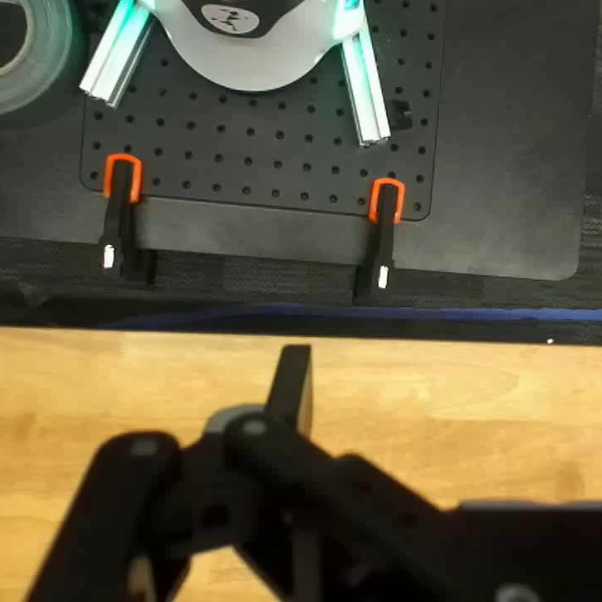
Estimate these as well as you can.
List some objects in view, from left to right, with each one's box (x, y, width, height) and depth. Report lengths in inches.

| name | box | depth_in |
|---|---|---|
| black perforated board | [81, 0, 364, 220] | 24.0 |
| black clamp | [99, 154, 57, 129] | 22.8 |
| black clamp | [354, 178, 52, 127] | 23.9 |

